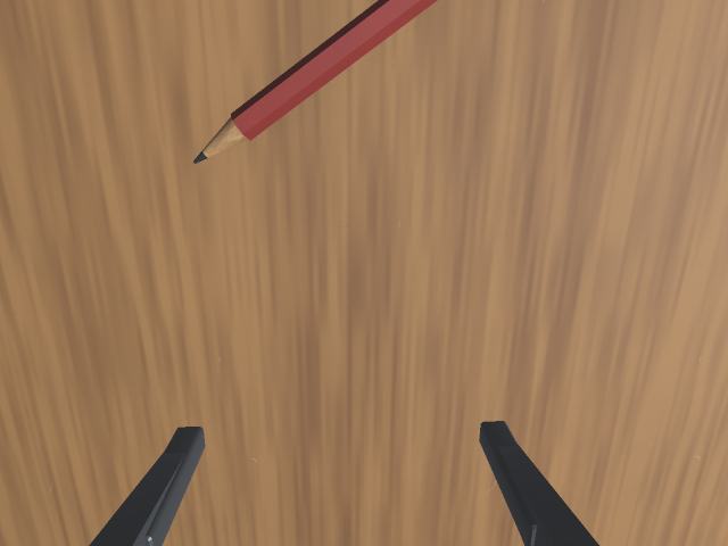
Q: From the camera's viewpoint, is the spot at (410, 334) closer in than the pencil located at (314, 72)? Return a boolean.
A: False
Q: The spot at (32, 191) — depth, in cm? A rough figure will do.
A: 15 centimeters
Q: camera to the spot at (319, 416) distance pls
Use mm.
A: 184 millimeters
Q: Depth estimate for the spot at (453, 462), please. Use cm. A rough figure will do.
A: 19 centimeters
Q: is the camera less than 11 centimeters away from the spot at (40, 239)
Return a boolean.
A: False
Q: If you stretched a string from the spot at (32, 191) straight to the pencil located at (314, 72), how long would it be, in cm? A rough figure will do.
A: 10 centimeters
